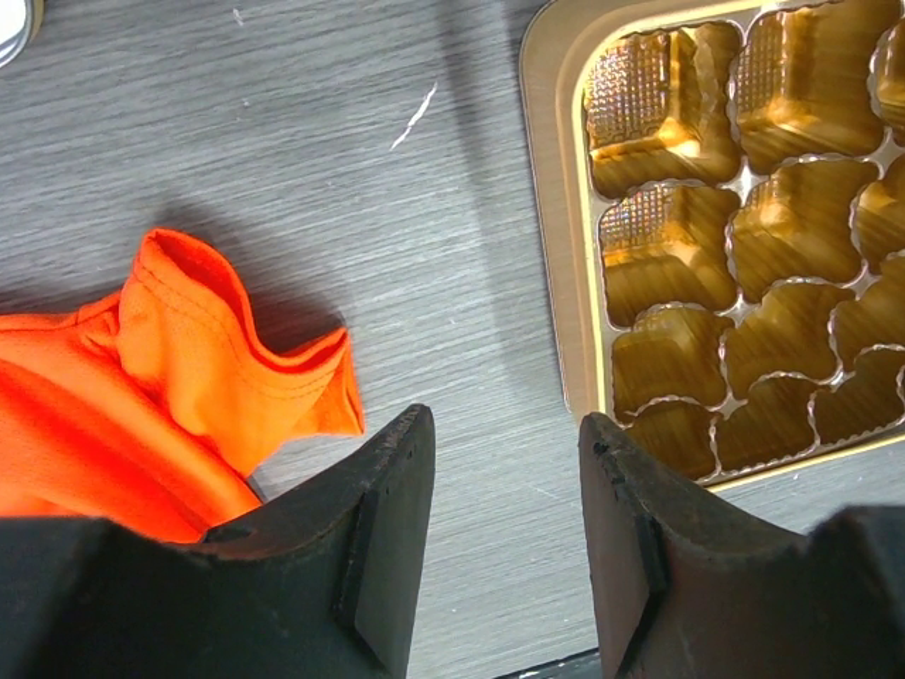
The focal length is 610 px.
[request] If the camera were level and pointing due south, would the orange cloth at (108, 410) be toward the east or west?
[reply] east
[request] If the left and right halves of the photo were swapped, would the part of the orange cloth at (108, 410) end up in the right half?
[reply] yes
